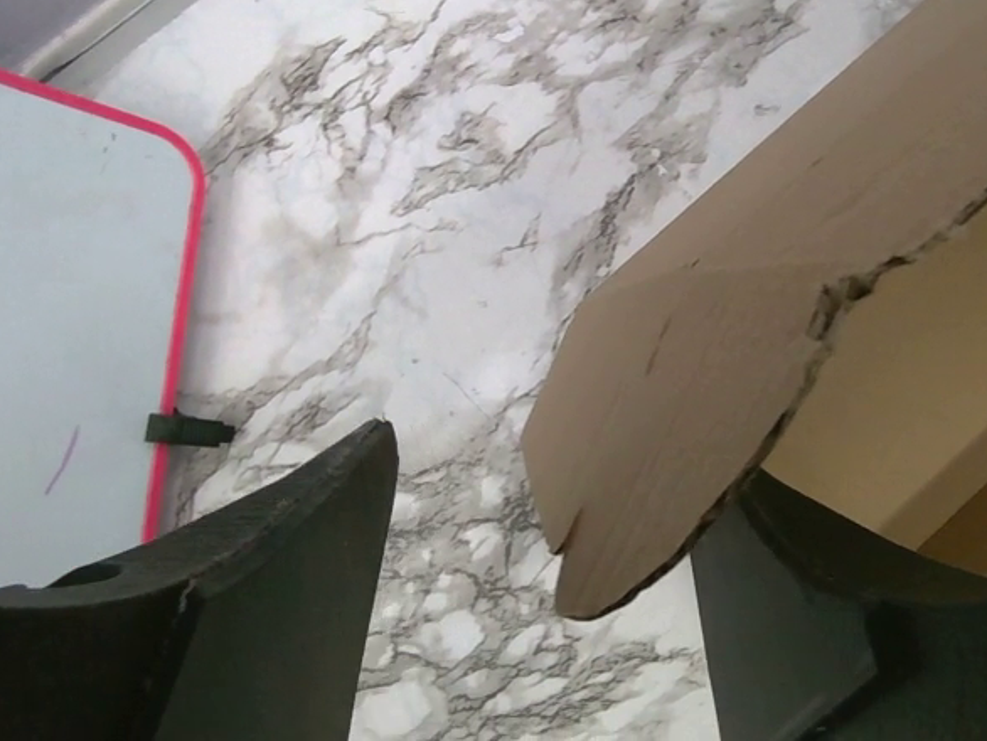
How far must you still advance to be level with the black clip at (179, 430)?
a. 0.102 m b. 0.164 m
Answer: a. 0.102 m
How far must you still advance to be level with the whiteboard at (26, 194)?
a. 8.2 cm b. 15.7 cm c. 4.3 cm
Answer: b. 15.7 cm
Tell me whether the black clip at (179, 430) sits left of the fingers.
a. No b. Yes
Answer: b. Yes
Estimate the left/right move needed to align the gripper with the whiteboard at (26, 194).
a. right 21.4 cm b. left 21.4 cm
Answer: b. left 21.4 cm
